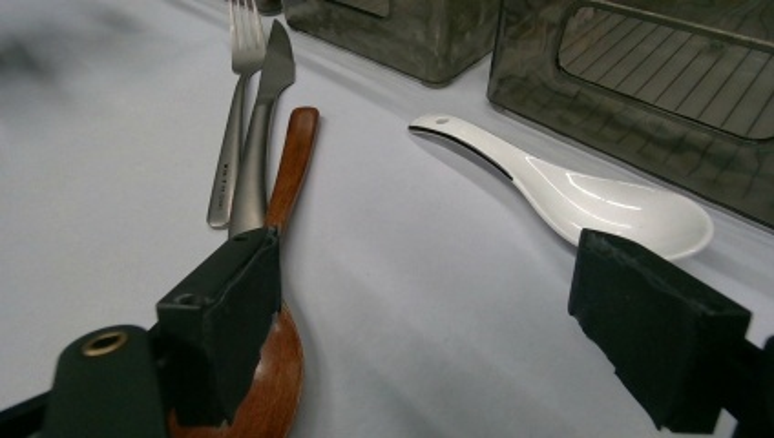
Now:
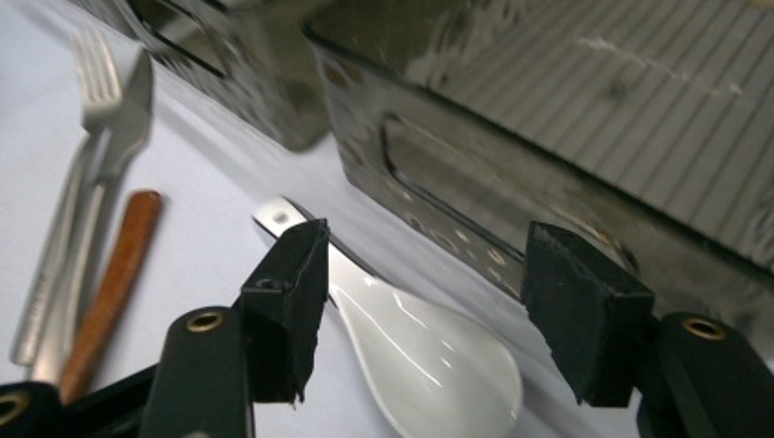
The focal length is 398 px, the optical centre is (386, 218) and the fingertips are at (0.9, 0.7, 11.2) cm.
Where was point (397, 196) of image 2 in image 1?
[552, 98]
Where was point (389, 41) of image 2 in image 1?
out of view
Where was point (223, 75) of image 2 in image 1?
[383, 18]
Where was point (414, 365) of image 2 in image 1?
[595, 221]
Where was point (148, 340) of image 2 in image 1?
[327, 211]
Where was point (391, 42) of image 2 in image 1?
out of view
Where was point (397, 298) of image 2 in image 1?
[568, 176]
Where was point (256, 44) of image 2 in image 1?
out of view
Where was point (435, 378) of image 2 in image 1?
[615, 222]
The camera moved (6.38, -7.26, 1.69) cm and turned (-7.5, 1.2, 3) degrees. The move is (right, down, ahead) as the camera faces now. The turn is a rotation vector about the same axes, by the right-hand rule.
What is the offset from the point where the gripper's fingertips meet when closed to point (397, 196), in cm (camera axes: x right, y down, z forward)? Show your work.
Match in image 1: (552, 98)
Lens distortion: small
Without the rotation = (552, 98) rotated by (7.5, -1.2, -3) degrees = (542, 31)
Parallax in y = 31 − 196 = -165 px
Pixels from centre = 31 − 218 = -187 px
Depth = (focal length × move down − pixels from centre × move ahead) ÷ parallax = (398 × (-7.26) − (-187) × 1.69) ÷ (-165) = (-2889.48 − (-316.03)) ÷ (-165) = -2573.45 ÷ (-165) = 15.6 cm
Right of the camera = (x − centre x) × depth ÷ focal length = (397 − 386) × 15.6 ÷ 398 = 0.4 cm
Down from the camera = (y − centre y) × depth ÷ focal length = (196 − 218) × 15.6 ÷ 398 = -0.9 cm
Offset = (right, down, depth) − fingertips = (0.4, -0.9, 15.6) − (0.9, 0.7, 11.2) = (-0.5, -1.6, 4.4) cm
Between the fingers? no
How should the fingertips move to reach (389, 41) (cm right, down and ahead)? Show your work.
Match in image 1: out of view, so can't triangulate
Depth ≈ 16.1 cm
Right of the camera = (x − centre x) × depth ÷ focal length = (389 − 386) × 16.1 ÷ 398 = 0.1 cm
Down from the camera = (y − centre y) × depth ÷ focal length = (41 − 218) × 16.1 ÷ 398 = -7.2 cm
Offset = (right, down, depth) − fingertips = (0.1, -7.2, 16.1) − (0.9, 0.7, 11.2) = (-0.8, -7.9, 4.9) cm
Between the fingers? no
